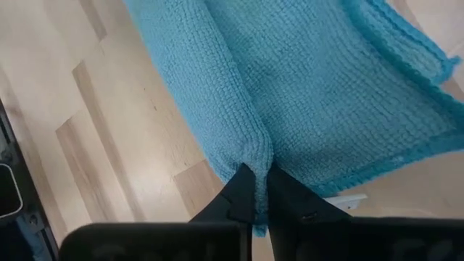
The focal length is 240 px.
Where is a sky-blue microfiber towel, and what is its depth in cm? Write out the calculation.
Position in the image: (303, 79)
Opposite edges: (183, 116), (414, 28)
Apparent span = √((414 - 183)² + (116 - 28)²) = 247 px
True span ≈ 9.0 cm
Distance from the camera = focal length · true span / apparent span = 240 · 9.0 / 247 = 8.7 cm
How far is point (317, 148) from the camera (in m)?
0.089
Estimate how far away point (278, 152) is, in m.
0.095
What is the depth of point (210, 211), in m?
0.063
